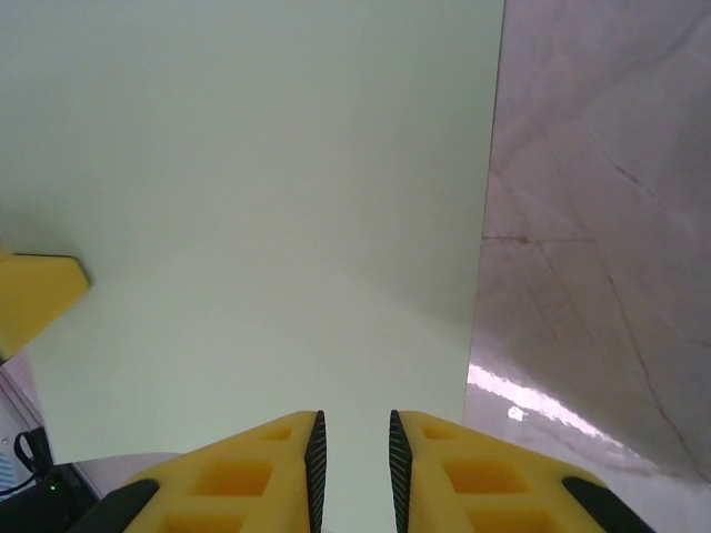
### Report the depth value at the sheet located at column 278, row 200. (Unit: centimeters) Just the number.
14

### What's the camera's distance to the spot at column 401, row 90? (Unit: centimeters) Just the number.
11

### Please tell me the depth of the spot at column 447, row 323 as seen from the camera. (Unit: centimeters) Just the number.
11

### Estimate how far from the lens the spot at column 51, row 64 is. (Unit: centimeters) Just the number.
16

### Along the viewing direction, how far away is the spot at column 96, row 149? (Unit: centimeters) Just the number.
16

